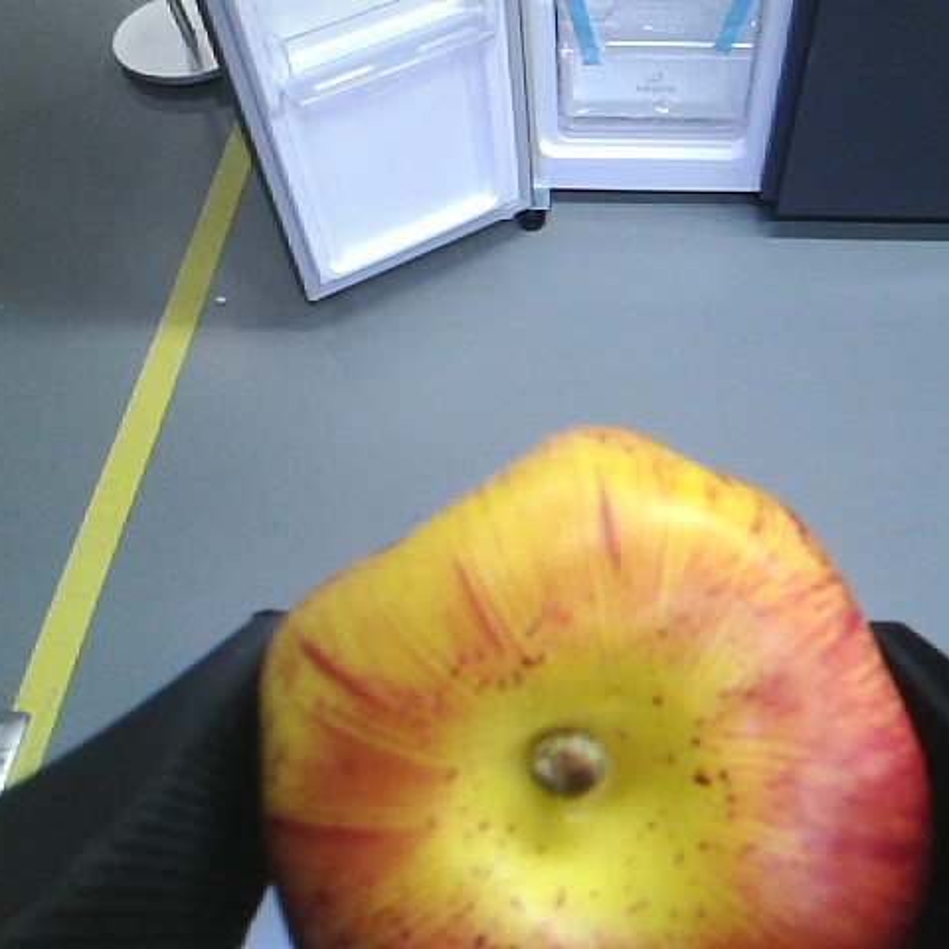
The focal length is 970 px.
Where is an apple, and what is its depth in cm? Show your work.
Pixel: (596, 712)
Opposite edges: (261, 688), (894, 688)
Size in pixels = 894 - 261 = 633 px
Actual size ~ 6.3 cm
Depth = focal length * actual size / size in pixels = 970 * 6.3 / 633 = 9.7 cm
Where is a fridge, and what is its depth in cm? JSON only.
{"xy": [412, 123], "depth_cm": 129.8}
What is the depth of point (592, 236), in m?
1.560
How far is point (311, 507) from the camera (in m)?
1.279
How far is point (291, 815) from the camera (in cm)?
9.3
